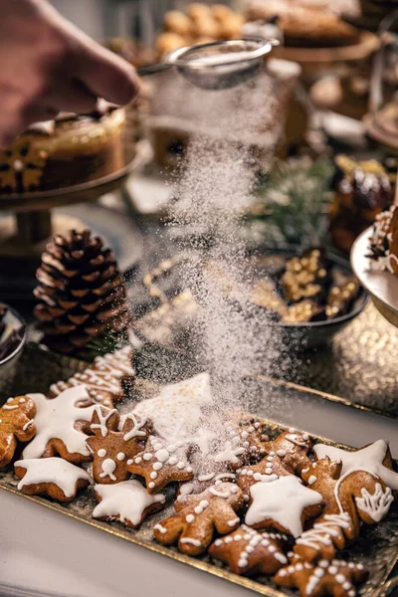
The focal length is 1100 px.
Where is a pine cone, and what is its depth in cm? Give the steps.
Position in the image: (79, 293)
Edge pixels: (78, 351), (80, 233)
Size in the image = sqrt((80 - 78)**2 + (351 - 233)**2) = 118 px
Actual size ~ 9.0 cm
Distance from the camera = focal length * actual size / size in the image = 1100 * 9.0 / 118 = 83.9 cm
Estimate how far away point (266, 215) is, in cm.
104.4
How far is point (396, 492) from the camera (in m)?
0.68
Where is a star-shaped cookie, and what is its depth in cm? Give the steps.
Position in the image: (283, 505)
Edge pixels: (248, 509), (322, 501)
Size in the image = sqrt((322 - 248)**2 + (509 - 501)**2) = 74 px
Actual size ~ 4.5 cm
Distance from the camera = focal length * actual size / size in the image = 1100 * 4.5 / 74 = 66.9 cm
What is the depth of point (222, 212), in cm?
79.4
